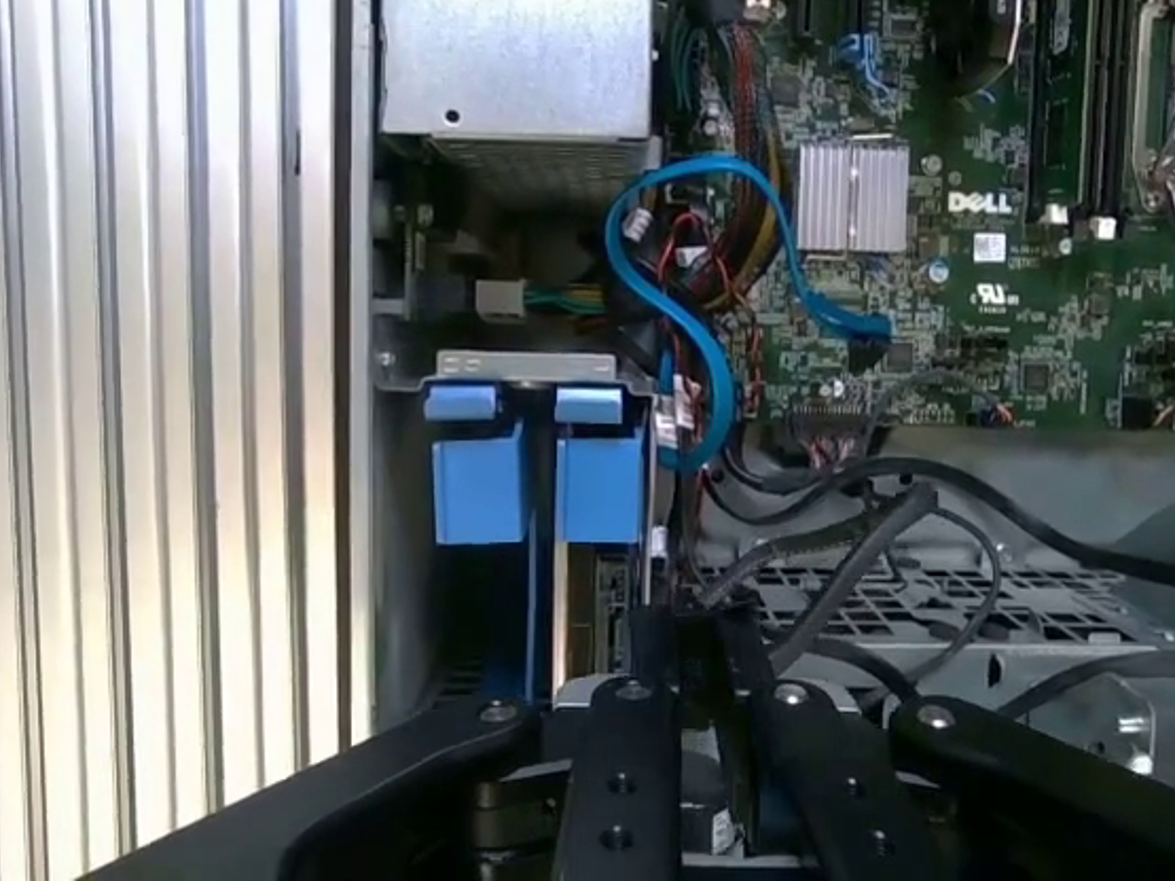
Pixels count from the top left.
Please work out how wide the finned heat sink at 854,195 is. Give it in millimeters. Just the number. 43
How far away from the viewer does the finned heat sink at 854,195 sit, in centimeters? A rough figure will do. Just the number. 33
